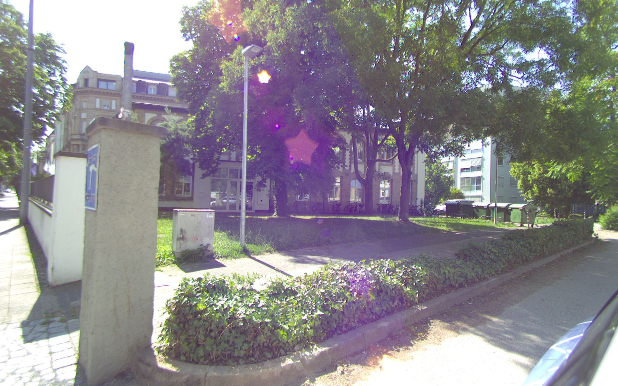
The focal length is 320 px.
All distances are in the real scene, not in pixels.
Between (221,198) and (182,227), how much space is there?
19.6 m

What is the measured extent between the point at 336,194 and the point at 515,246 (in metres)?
23.1

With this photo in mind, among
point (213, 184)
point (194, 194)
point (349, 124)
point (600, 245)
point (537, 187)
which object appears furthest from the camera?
point (537, 187)

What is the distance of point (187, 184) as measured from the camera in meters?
29.7

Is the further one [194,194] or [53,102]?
[53,102]

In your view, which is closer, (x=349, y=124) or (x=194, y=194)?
(x=349, y=124)

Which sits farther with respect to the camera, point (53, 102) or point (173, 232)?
point (53, 102)

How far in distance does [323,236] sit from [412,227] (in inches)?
234

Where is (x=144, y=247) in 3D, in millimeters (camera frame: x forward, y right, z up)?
(6888, -3453, -1206)

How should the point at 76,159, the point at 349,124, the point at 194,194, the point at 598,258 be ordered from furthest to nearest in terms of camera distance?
the point at 76,159
the point at 194,194
the point at 598,258
the point at 349,124

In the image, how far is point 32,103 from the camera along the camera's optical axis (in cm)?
2330

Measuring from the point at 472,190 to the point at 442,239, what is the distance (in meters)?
49.3

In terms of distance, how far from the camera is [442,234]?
39.2 ft

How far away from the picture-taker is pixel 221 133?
16687 mm

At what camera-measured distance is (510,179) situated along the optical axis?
51.1 meters

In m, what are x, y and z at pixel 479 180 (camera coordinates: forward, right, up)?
(54.07, 29.51, 1.46)

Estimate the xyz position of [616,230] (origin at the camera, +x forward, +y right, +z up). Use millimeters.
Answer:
(19262, 18763, -2389)

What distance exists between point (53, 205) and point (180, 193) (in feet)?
33.7

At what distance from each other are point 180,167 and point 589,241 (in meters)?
21.6

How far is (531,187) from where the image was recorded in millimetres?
36450

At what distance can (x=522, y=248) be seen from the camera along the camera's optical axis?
274 inches

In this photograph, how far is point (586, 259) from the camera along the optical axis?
870cm

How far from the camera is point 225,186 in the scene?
25.9 m
